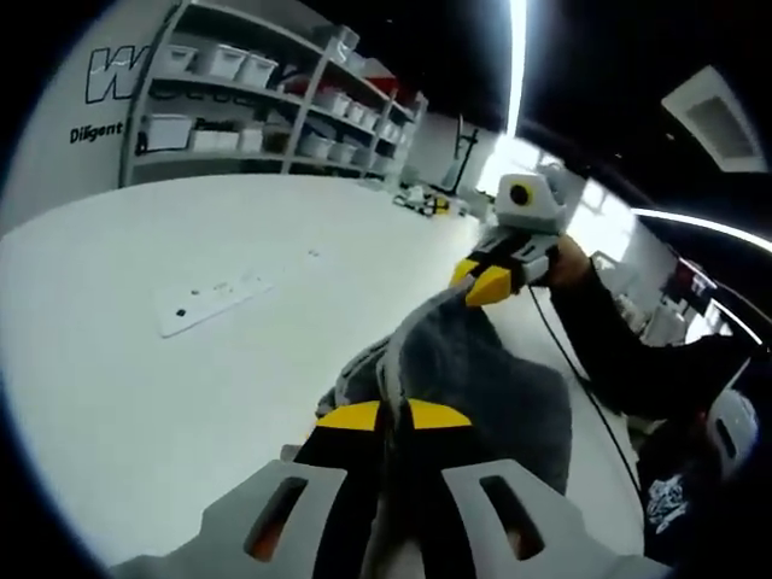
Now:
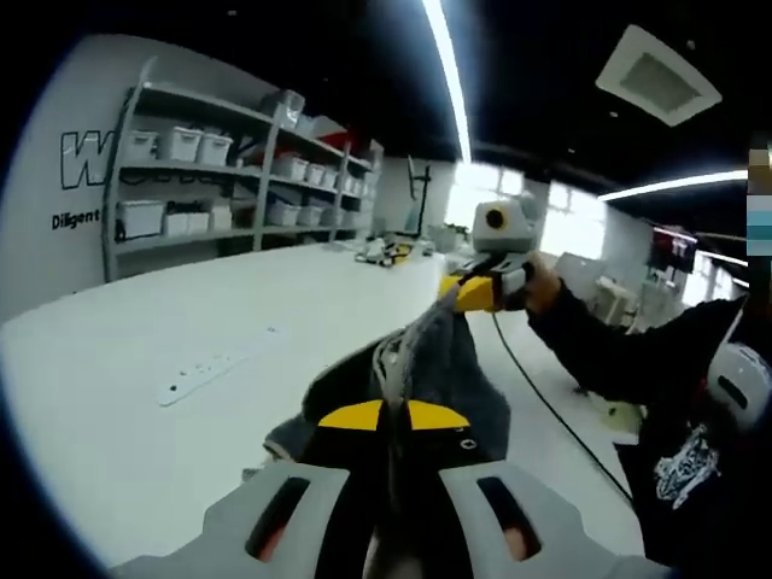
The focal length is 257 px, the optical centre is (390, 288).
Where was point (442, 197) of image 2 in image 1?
[478, 162]
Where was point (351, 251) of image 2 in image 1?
[389, 192]
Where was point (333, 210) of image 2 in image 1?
[366, 151]
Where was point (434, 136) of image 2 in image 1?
[484, 104]
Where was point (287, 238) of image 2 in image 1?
[316, 169]
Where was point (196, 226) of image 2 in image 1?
[224, 144]
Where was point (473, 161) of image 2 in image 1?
[516, 136]
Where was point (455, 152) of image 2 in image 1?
[500, 123]
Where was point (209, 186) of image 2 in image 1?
[243, 108]
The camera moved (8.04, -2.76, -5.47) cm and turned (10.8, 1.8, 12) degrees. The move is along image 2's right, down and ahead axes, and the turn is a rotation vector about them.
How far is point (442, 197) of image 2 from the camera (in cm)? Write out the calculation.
Same point in image 1: (478, 162)
Lens distortion: too large to triangulate
Estimated depth ≈ 547.3 cm
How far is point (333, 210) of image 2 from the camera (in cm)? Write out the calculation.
Same point in image 1: (366, 151)
Lens distortion: too large to triangulate
Estimated depth ≈ 358.1 cm
